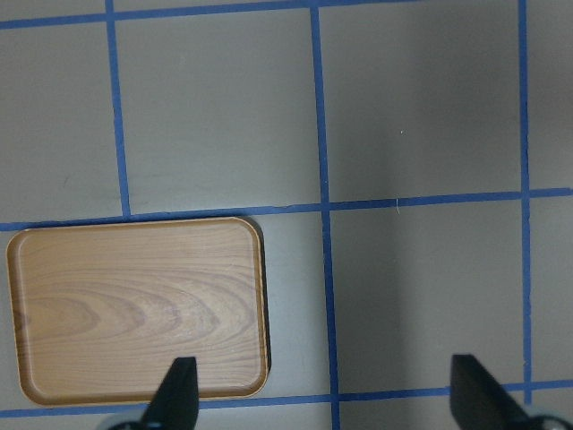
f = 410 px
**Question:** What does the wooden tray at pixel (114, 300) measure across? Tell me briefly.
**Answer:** Somewhere near 311 mm.

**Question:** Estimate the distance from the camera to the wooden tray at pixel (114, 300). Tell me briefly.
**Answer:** Estimated at 512 mm.

